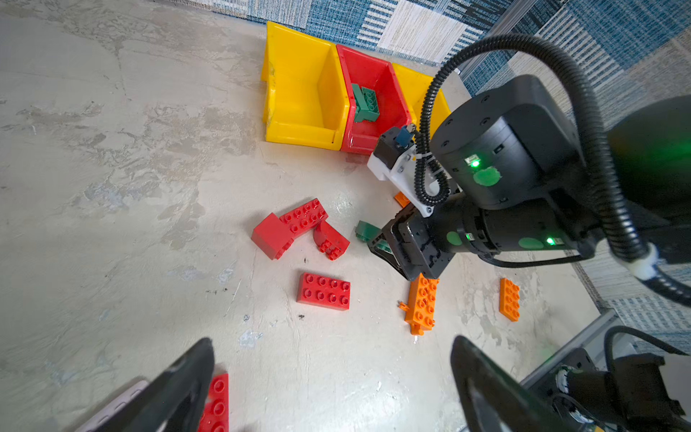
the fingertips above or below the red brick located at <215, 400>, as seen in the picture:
above
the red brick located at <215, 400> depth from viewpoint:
0.219 m
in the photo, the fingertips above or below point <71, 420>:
above
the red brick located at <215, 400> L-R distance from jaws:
left 0.104 m
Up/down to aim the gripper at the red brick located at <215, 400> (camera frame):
down
